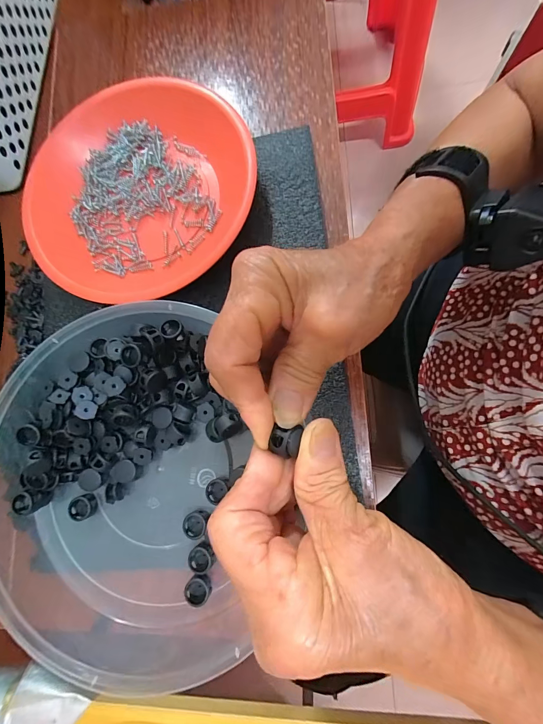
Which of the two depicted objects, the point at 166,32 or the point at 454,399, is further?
the point at 166,32

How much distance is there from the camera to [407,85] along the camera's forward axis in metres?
0.702

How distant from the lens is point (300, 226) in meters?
0.253

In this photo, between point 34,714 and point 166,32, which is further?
point 166,32

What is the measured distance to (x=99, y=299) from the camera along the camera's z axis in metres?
0.240

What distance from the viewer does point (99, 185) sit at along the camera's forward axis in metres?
0.273

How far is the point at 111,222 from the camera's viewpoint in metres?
0.273

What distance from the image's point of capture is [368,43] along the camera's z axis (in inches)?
33.97

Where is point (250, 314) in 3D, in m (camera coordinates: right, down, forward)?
(-0.008, -0.019, 0.126)

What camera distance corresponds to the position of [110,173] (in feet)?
0.904

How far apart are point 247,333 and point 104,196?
0.240 metres

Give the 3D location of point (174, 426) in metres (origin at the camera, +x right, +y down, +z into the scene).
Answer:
(-0.070, 0.046, 0.224)

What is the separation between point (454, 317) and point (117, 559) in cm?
35.3

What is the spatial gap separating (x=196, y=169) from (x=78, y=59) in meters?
0.215

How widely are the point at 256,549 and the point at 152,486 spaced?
156mm

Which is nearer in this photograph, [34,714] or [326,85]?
[34,714]

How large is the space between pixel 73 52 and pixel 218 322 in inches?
16.42

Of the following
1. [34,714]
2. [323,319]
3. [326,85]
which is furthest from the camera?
[326,85]

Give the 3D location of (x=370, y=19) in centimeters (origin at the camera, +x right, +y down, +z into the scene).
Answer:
(25.9, -89.9, 81.9)

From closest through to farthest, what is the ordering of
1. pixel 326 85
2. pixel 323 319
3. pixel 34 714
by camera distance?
pixel 323 319 → pixel 34 714 → pixel 326 85

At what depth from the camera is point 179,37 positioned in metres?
0.309

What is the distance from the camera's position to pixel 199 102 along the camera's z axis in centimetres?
25.8

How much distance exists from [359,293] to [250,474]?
0.292ft
